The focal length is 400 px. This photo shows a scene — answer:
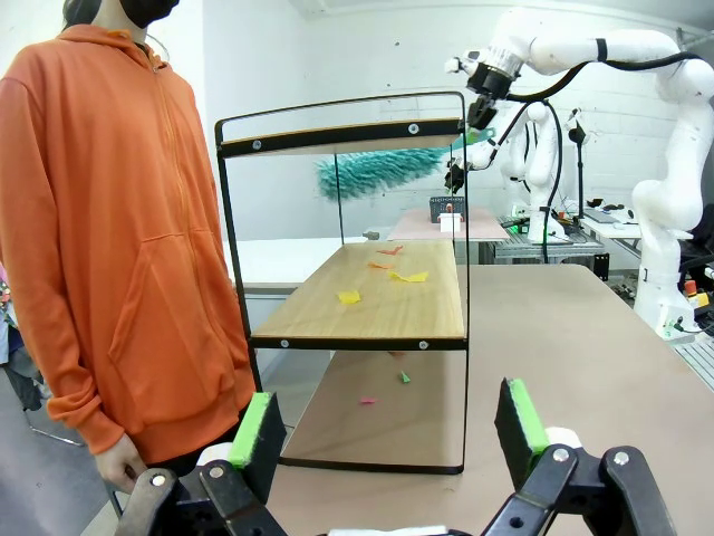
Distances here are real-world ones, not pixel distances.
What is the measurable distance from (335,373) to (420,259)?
0.216m

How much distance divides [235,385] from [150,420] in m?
0.179

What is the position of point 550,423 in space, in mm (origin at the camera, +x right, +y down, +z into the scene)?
(225, 165, 437)

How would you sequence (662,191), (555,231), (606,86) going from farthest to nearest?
(606,86)
(555,231)
(662,191)

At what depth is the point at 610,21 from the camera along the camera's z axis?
2699 millimetres

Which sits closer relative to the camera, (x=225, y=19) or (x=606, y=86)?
(x=225, y=19)

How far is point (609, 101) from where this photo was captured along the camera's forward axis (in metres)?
2.920

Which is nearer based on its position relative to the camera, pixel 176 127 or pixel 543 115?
pixel 176 127

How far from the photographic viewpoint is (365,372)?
0.606 metres

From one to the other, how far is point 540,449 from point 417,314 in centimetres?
28.8

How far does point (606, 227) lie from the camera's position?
1.936 meters

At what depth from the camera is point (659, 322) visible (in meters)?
0.813

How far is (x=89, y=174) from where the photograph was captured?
15.63 inches

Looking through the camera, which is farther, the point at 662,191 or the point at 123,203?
the point at 662,191

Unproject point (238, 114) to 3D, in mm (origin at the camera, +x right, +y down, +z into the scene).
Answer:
(-719, -982, 2053)

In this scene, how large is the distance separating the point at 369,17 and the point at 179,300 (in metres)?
3.459

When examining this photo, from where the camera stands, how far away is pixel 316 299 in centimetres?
45.0

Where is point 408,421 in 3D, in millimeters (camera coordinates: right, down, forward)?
(54, 165, 481)

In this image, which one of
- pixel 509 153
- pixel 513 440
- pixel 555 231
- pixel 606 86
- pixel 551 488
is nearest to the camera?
pixel 551 488

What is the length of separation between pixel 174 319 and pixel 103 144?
0.833 feet

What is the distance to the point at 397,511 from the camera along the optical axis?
0.343m

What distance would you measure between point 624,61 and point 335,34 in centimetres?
313.7

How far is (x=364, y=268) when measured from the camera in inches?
21.82
